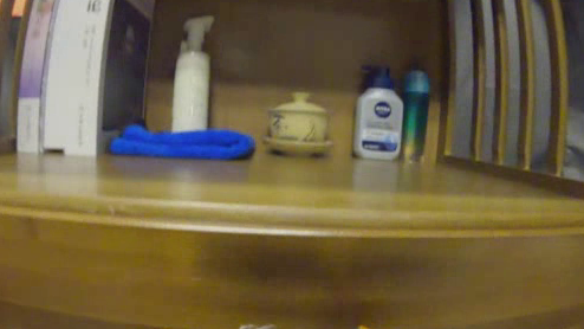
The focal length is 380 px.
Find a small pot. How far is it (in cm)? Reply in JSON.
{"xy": [297, 118], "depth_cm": 42.2}
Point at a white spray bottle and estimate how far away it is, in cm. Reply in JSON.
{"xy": [192, 71], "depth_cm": 44.4}
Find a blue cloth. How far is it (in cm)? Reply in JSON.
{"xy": [213, 142], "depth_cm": 36.6}
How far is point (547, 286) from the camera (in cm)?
16.8
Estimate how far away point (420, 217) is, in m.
0.171
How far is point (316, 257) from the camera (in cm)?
15.9
